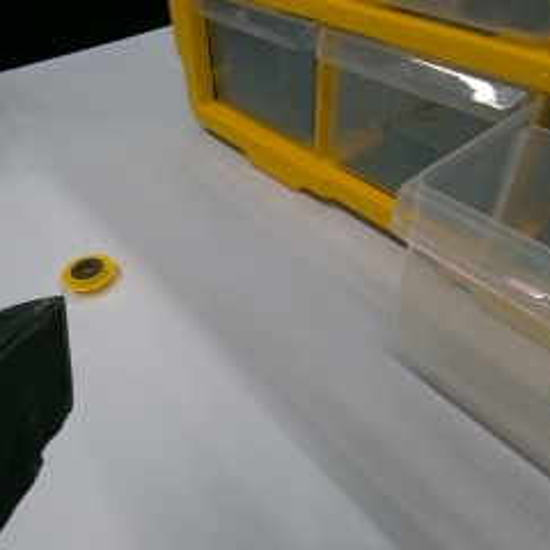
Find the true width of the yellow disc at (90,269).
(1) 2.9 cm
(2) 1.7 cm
1
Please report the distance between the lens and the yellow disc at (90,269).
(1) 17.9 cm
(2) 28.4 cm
2
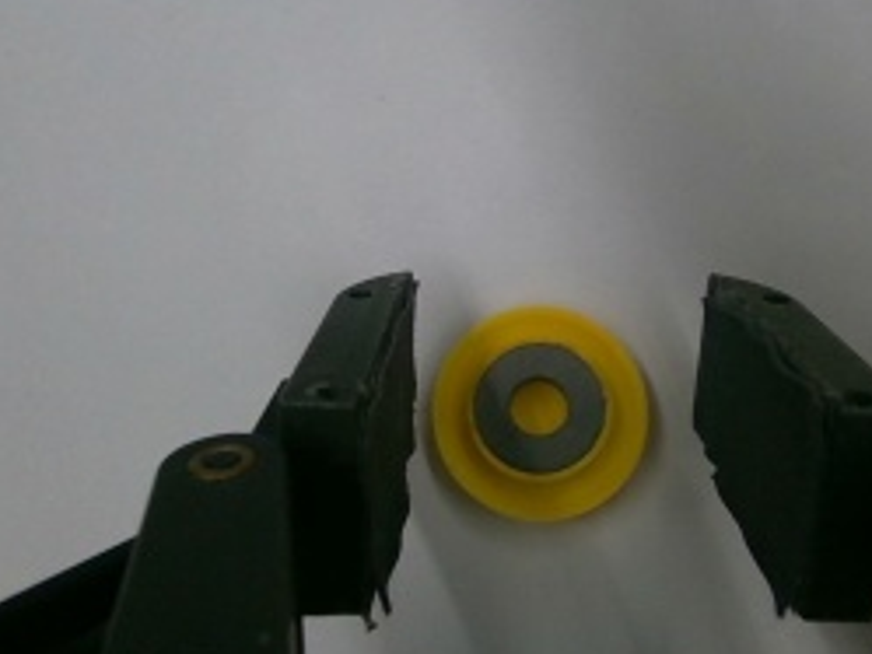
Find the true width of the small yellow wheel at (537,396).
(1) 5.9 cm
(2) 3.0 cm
2
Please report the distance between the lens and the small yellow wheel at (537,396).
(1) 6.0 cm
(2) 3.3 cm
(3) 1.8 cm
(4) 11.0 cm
4
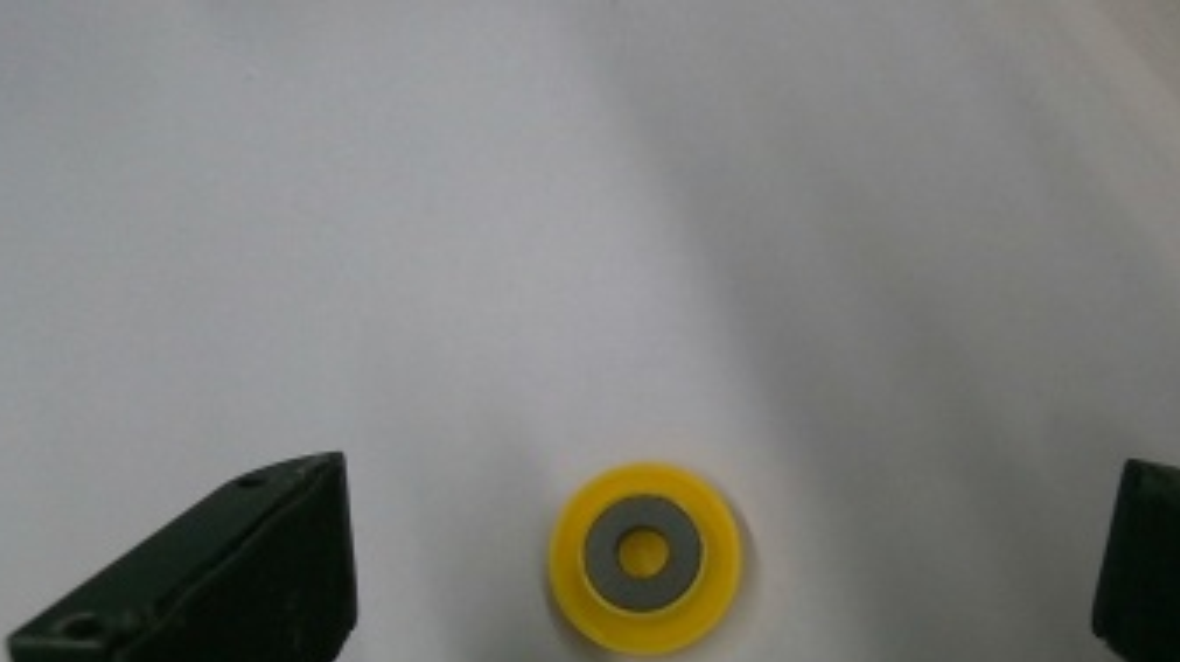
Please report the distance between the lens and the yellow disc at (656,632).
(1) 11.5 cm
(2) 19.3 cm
1
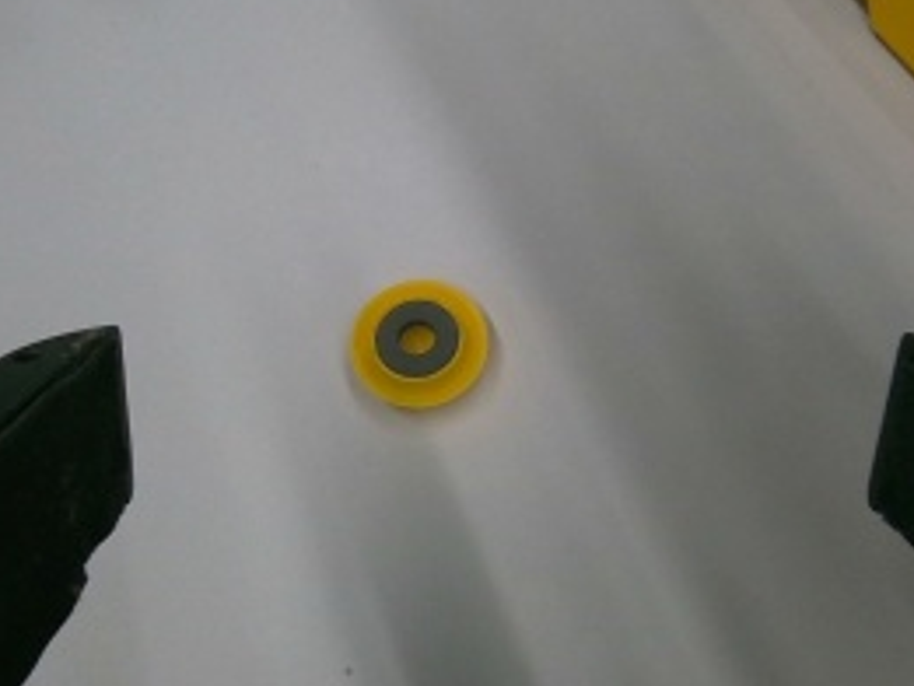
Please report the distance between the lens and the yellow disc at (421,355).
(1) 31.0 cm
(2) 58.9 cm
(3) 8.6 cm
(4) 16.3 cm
4
